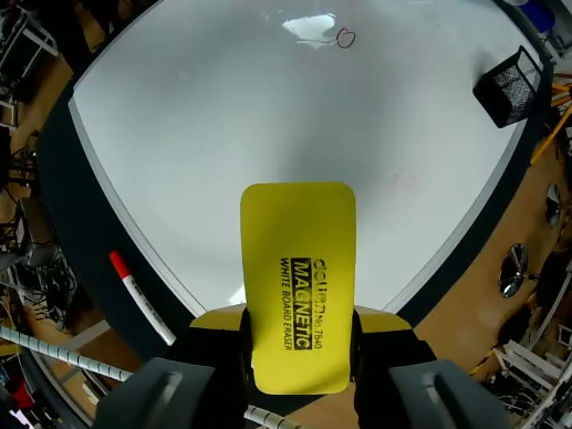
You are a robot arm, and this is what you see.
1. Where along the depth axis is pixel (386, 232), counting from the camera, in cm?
22.5 centimetres
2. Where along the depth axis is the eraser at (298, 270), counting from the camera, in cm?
9.0 centimetres
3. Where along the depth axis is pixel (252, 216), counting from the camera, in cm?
9.4 centimetres
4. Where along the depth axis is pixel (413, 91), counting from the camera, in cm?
21.9 centimetres
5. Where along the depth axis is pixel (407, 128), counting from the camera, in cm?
22.1 centimetres
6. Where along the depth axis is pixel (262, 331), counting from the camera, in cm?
9.4 centimetres
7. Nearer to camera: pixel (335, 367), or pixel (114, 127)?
pixel (335, 367)
